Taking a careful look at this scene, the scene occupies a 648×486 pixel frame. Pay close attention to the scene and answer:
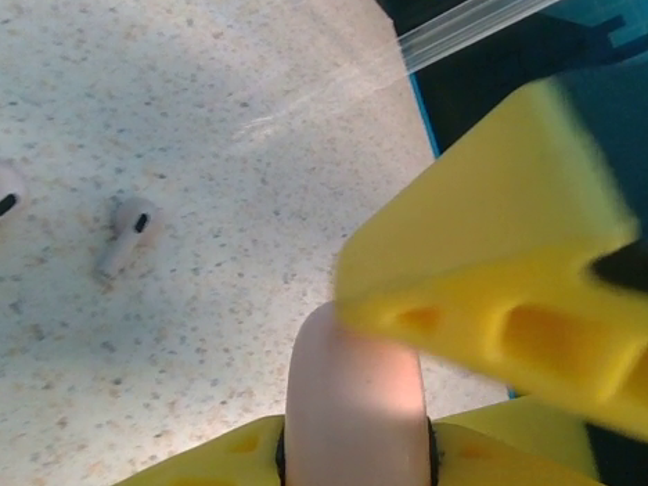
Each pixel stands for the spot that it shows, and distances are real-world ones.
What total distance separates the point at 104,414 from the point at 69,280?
0.133 ft

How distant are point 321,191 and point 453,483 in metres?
0.28

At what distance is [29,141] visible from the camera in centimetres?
16.8

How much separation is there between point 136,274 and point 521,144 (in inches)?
6.01

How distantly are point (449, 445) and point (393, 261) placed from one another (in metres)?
0.03

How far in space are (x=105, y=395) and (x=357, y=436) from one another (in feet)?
0.38

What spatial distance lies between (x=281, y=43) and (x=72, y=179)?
22.4cm

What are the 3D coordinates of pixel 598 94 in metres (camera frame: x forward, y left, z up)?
(0.064, -0.033, 0.018)

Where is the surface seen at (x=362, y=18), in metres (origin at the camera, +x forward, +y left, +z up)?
(0.573, -0.041, 0.237)

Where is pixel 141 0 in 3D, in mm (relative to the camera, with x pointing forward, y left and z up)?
(243, 80, 106)

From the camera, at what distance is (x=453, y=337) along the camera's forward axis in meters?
0.06

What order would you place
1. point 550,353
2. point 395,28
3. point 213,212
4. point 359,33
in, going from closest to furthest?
1. point 550,353
2. point 213,212
3. point 359,33
4. point 395,28

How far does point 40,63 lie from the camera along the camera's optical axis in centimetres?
18.2

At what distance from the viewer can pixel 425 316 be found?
0.07 meters

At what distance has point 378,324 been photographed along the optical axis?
0.07 meters

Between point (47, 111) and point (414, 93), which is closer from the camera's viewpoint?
point (47, 111)

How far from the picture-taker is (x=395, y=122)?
54.9cm

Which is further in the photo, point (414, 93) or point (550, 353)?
point (414, 93)

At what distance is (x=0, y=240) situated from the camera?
0.15 metres

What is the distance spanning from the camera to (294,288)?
270 millimetres

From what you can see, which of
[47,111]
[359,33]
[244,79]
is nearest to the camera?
[47,111]

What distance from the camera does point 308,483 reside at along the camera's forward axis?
6.6 centimetres

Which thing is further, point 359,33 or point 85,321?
point 359,33
